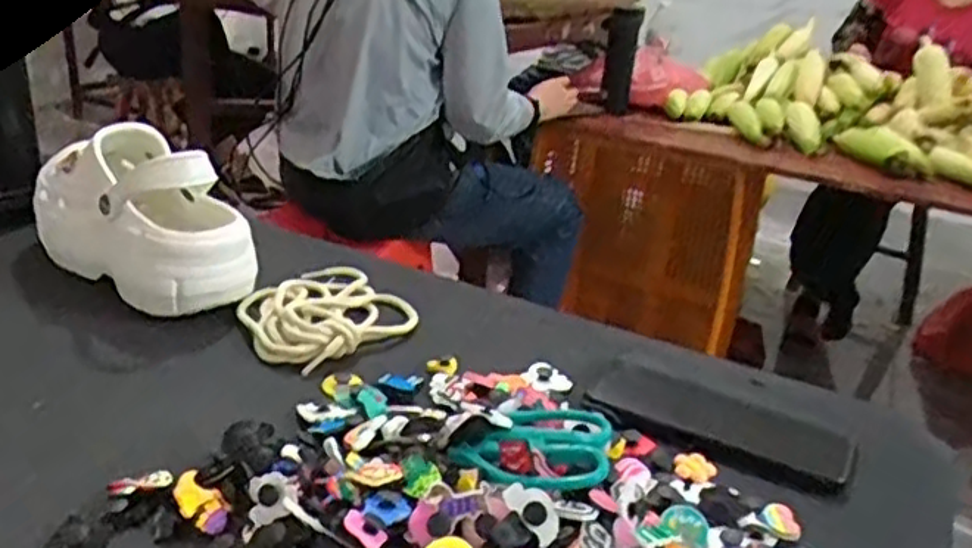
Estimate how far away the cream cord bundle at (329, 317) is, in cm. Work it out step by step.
Endpoints: (258, 358), (403, 299)
Real size: about 11.9 cm
Size in pixels = sqrt((403 - 258)^2 + (358 - 299)^2) = 157 px
Focal length: about 820 px
Distance = focal length * real size / size in pixels = 820 * 11.9 / 157 = 62.2 cm
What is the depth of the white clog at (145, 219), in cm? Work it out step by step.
Endpoints: (35, 225), (250, 225)
Real size: about 17.0 cm
Size in pixels = 250 - 35 = 215 px
Distance = focal length * real size / size in pixels = 820 * 17.0 / 215 = 64.8 cm
